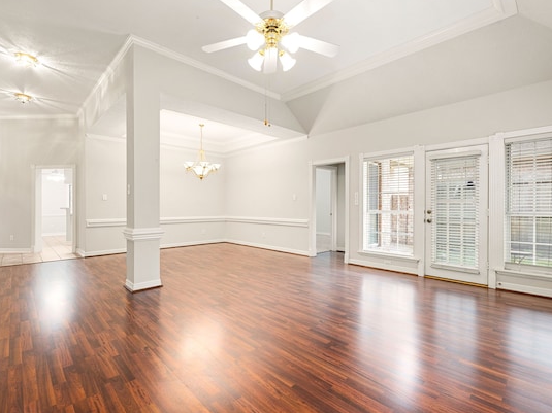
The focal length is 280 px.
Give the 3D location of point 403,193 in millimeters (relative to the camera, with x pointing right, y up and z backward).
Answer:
(2246, 238, -4939)

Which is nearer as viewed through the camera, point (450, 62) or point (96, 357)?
point (96, 357)

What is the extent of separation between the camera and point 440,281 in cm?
436

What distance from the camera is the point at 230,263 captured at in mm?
5601

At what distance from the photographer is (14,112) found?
6.39m

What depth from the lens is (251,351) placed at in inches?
88.1

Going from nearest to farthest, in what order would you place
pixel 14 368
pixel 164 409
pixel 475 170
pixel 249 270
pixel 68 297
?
pixel 164 409
pixel 14 368
pixel 68 297
pixel 475 170
pixel 249 270

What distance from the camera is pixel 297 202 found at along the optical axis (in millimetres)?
6605

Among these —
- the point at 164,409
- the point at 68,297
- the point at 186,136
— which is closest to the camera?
the point at 164,409

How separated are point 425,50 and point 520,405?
385cm

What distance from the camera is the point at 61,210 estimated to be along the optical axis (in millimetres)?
11134

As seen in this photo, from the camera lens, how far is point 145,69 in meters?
3.72

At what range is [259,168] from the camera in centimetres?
765

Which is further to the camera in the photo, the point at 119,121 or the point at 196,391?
the point at 119,121

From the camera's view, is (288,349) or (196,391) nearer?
(196,391)

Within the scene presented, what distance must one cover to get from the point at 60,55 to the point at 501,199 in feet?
21.4

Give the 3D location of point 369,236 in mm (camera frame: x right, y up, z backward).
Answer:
(1804, -574, -5408)

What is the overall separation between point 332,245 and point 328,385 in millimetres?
5675

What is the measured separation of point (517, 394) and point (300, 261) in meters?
4.24

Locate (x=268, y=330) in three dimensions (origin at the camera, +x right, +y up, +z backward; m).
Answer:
(-0.07, -1.16, -2.63)

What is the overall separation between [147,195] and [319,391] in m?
3.12

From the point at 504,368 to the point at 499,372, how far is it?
0.09 metres

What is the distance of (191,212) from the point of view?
806cm
